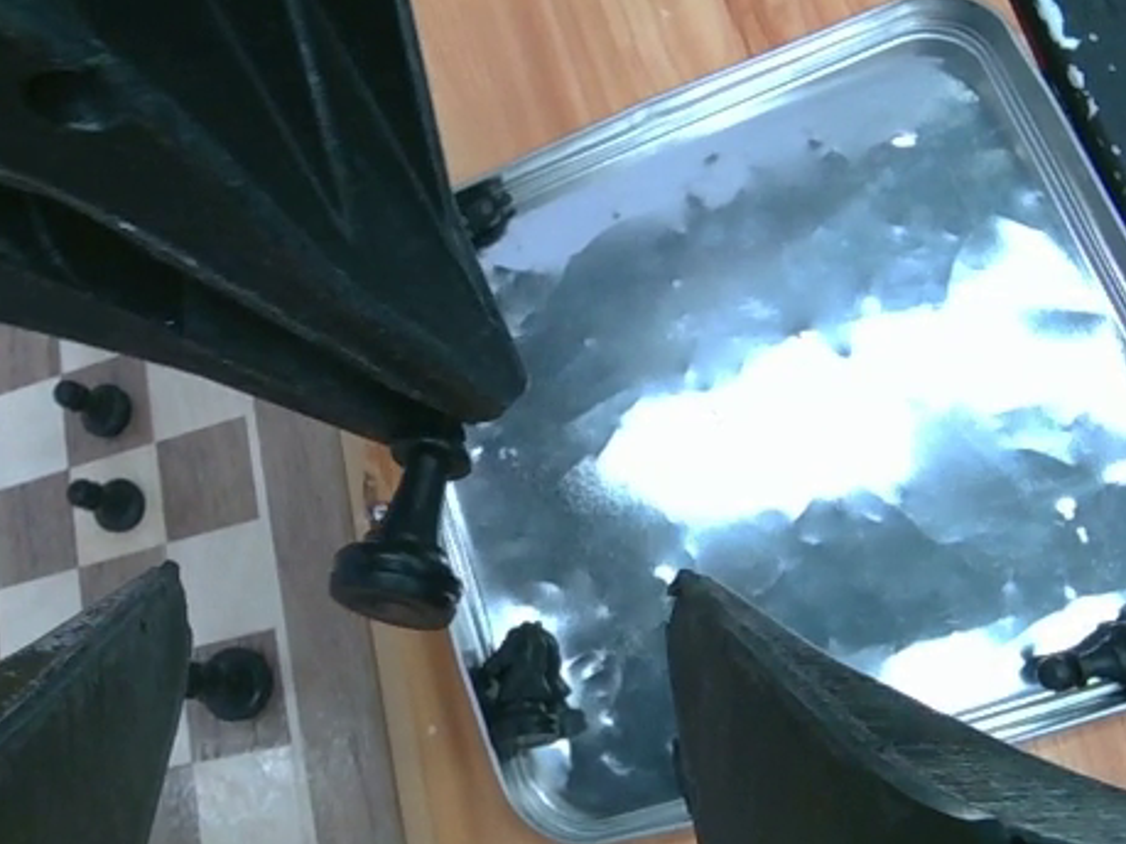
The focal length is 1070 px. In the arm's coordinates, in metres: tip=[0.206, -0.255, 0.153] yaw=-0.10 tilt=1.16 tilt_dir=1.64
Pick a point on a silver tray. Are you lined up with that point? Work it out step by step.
Silver tray: at (864, 410)
Going straight down, the gripper lands at: (428, 595)
Offset right in the image ~ 0.063 m
Offset up in the image ~ 0.062 m
Image right, in the arm's axes = (cos(yaw), sin(yaw)) = (cos(-0.10), sin(-0.10)) = (0.995, -0.100)
Image up, in the arm's axes = (-sin(yaw), cos(yaw)) = (0.100, 0.995)
Move = offset right * image right + offset up * image up = 0.063 * (0.995, -0.100) + 0.062 * (0.100, 0.995) = (0.069, 0.055) m
Target = tip + move = (0.206, -0.255) + (0.069, 0.055) = (0.275, -0.200) m
Distance to move = sqrt(0.069**2 + 0.055**2) = 0.088 m
Lined up (within 0.02 m)? 0.088 >= 0.02, so no
